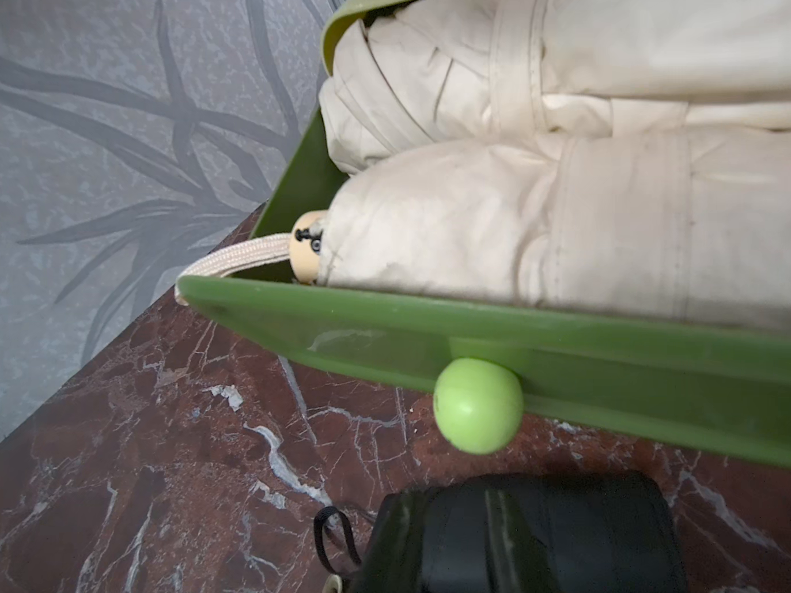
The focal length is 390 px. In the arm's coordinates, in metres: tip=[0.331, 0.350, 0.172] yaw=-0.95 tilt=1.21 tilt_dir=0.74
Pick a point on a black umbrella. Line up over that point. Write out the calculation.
Black umbrella: pixel (586, 540)
Where the gripper would land: (543, 588)
Offset right in the image: about 0.028 m
Offset up in the image: about 0.011 m
Image right, in the arm's axes = (cos(yaw), sin(yaw)) = (cos(-0.95), sin(-0.95)) = (0.582, -0.813)
Image up, in the arm's axes = (-sin(yaw), cos(yaw)) = (0.813, 0.582)
Move = offset right * image right + offset up * image up = 0.028 * (0.582, -0.813) + 0.011 * (0.813, 0.582) = (0.025, -0.016) m
New position = tip + move = (0.331, 0.350) + (0.025, -0.016) = (0.356, 0.334) m
Length of the move = sqrt(0.025^2 + (-0.016)^2) = 0.030 m
Lined up before moving (within 0.02 m)? 0.030 >= 0.02, so no
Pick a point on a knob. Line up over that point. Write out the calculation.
Knob: pixel (478, 404)
Where the gripper would land: (543, 588)
Offset right in the image: about 0.010 m (as if seen from straight overhead; perspective puts the point's pixel left of the landing spot)
Offset up in the image: about 0.017 m
Image right, in the arm's axes = (cos(yaw), sin(yaw)) = (cos(-0.95), sin(-0.95)) = (0.582, -0.813)
Image up, in the arm's axes = (-sin(yaw), cos(yaw)) = (0.813, 0.582)
Move = offset right * image right + offset up * image up = 0.010 * (0.582, -0.813) + 0.017 * (0.813, 0.582) = (0.020, 0.002) m
New position = tip + move = (0.331, 0.350) + (0.020, 0.002) = (0.351, 0.352) m
Length of the move = sqrt(0.020^2 + 0.002^2) = 0.02010 m
Lined up before moving (within 0.02 m)? 0.02010 >= 0.02, so no
